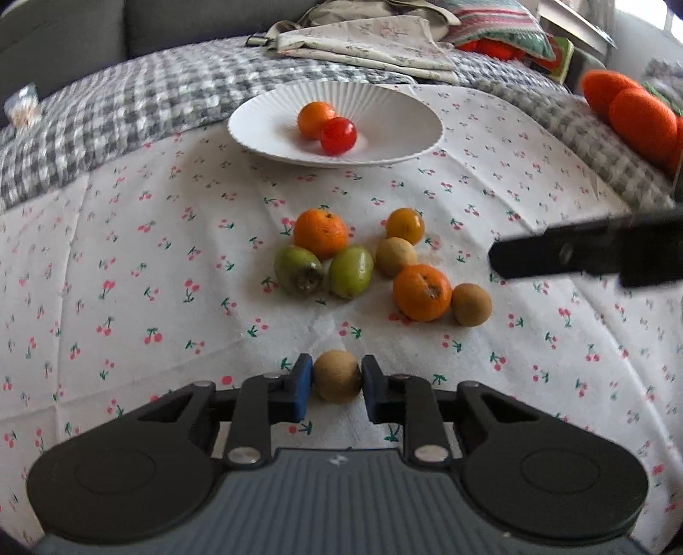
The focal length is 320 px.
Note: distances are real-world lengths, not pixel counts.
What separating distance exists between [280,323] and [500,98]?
49.4cm

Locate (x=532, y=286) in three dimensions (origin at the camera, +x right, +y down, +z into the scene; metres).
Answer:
(0.149, 0.000, 0.209)

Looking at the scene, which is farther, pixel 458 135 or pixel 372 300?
pixel 458 135

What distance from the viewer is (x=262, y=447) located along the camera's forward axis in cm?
6.3

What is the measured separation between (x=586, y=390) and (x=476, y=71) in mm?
597

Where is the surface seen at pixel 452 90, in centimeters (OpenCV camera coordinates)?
(18.2, -30.8, 40.8)

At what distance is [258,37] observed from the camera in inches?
18.96

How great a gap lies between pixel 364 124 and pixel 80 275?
330 mm

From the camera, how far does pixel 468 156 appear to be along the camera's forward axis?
32.1 centimetres

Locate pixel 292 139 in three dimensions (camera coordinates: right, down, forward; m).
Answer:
(-0.046, -0.152, 0.303)

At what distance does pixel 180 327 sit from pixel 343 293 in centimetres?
10.6

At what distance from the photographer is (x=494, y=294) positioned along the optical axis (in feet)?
0.67

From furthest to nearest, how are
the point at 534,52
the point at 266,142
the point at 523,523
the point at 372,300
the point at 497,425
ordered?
the point at 534,52 → the point at 266,142 → the point at 372,300 → the point at 497,425 → the point at 523,523

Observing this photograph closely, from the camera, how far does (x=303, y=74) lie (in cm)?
37.0

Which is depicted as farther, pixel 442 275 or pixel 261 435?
pixel 442 275

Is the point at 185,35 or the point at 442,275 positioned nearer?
the point at 442,275

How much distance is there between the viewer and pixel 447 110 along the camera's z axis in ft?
1.27

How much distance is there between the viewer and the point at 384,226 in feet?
0.80

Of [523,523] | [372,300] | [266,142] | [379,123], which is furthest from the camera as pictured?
[379,123]

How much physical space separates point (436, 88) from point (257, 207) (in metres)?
0.36

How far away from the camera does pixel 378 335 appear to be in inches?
7.29

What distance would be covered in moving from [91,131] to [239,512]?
0.45 metres

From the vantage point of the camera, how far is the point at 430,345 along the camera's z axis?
0.18m
